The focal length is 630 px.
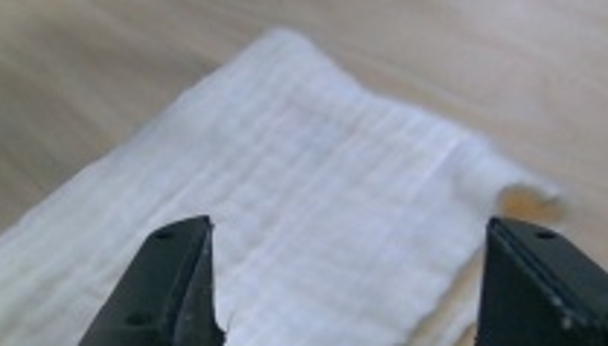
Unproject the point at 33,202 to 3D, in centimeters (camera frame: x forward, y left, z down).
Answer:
(23.8, 10.3, 1.1)

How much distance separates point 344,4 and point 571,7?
8.9 centimetres

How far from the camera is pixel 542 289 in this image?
7.8cm

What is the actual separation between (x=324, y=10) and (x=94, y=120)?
4.21 inches

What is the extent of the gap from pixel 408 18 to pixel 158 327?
0.209 meters

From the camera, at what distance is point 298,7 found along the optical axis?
28.0 cm

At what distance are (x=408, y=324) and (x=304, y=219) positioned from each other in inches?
1.83

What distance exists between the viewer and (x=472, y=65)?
230 millimetres

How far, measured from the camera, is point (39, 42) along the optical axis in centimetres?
31.7

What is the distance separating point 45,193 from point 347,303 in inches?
5.30

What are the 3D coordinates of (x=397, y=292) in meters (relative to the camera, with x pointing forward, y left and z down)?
(0.167, -0.025, 0.032)

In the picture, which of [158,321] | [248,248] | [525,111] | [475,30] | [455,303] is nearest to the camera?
[158,321]

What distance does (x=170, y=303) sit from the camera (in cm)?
7.7

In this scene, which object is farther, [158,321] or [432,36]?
[432,36]

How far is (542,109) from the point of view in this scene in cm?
20.9

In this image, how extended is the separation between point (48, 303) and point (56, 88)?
0.120 metres

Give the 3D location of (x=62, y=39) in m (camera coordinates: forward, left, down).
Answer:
(0.313, 0.118, -0.065)

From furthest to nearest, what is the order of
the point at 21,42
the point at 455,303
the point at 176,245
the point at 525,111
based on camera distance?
the point at 21,42 > the point at 525,111 > the point at 455,303 > the point at 176,245

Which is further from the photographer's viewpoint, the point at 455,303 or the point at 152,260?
the point at 455,303

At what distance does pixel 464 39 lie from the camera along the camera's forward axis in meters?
0.241

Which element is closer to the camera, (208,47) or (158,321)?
(158,321)

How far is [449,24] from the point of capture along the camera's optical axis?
0.817 ft

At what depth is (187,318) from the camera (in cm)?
8.1
